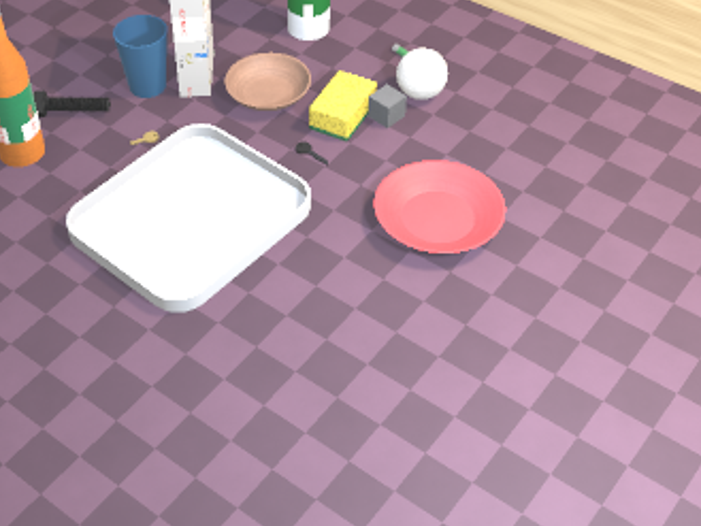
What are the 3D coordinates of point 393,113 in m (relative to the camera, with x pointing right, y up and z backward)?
(0.054, 0.193, -1.464)

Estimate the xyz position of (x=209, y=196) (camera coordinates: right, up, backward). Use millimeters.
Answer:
(-173, 82, -1379)

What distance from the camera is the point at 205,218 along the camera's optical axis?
1355mm

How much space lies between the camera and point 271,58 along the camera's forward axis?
1534 mm

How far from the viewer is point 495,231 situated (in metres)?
1.325

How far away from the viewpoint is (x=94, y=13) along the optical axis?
162.9 cm

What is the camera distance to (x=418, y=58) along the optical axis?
1467mm

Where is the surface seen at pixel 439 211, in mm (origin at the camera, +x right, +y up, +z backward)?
(106, 62, -1371)

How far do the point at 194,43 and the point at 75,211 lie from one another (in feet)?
0.912

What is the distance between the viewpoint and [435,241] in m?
1.338

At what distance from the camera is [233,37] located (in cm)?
159.6

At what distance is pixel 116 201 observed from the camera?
4.496 ft

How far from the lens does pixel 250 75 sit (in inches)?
60.15
